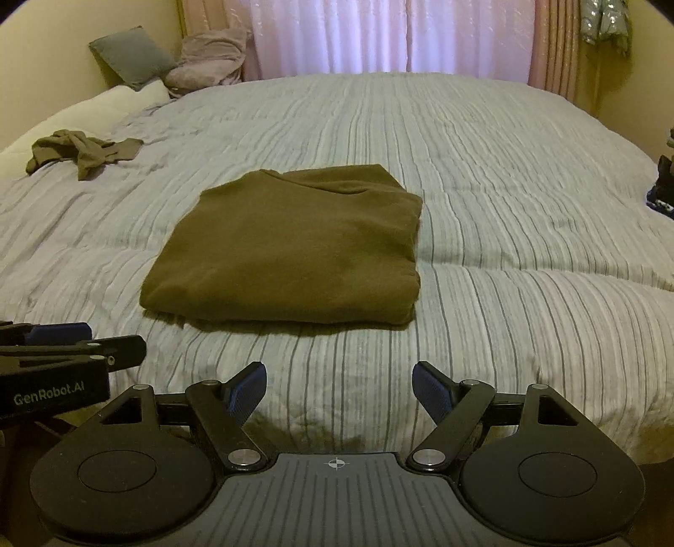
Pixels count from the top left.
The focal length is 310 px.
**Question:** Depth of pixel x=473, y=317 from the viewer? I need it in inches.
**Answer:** That's 8.8 inches.

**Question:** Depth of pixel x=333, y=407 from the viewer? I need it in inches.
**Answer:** That's 7.3 inches.

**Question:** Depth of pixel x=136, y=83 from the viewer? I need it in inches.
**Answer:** That's 43.3 inches.

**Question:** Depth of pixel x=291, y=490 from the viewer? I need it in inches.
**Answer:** That's 1.8 inches.

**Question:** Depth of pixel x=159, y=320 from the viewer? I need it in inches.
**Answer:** That's 9.5 inches.

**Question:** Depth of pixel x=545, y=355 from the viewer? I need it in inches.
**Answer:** That's 7.4 inches.

